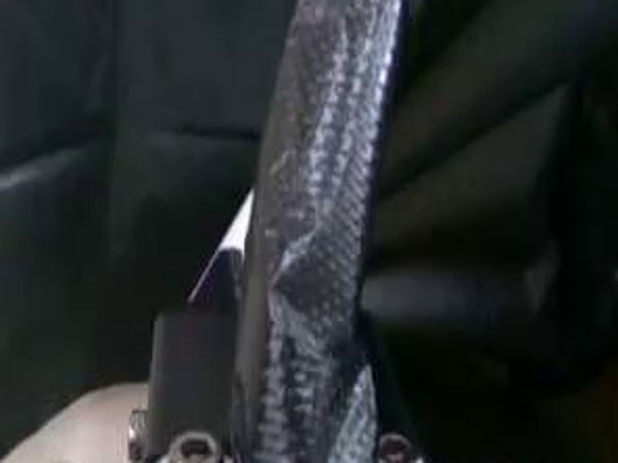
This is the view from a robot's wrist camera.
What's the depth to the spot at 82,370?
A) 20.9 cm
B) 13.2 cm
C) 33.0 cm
C
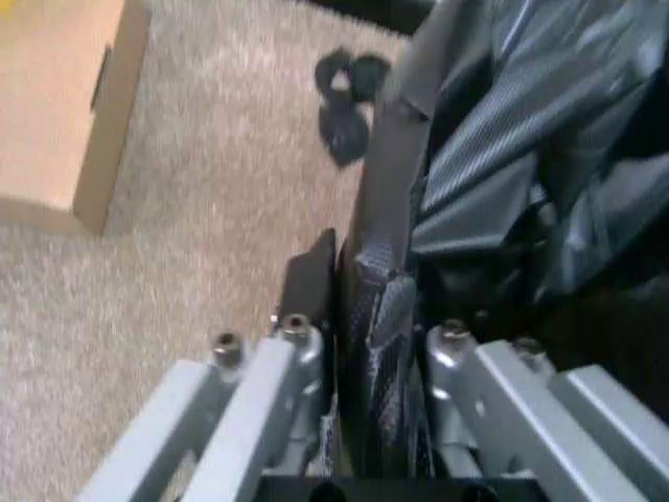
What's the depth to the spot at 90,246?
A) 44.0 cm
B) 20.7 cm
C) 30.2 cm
C
